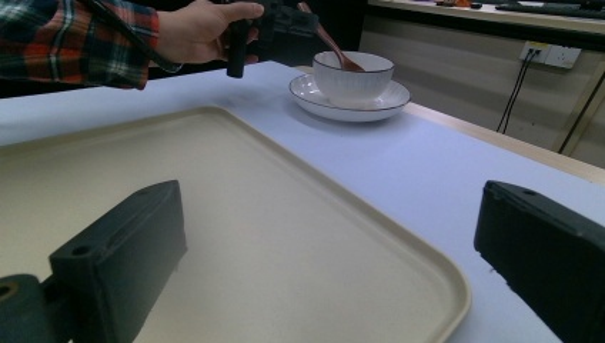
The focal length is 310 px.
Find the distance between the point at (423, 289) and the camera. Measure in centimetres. I'd say 20.4 centimetres.
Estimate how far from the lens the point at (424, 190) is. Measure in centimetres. It's 30.3 centimetres away.
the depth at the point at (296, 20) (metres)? That's 0.446 metres.
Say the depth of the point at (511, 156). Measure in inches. About 14.6 inches from the camera.
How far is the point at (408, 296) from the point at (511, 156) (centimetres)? I'd say 26.9 centimetres.
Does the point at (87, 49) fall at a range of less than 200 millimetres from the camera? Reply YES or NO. NO
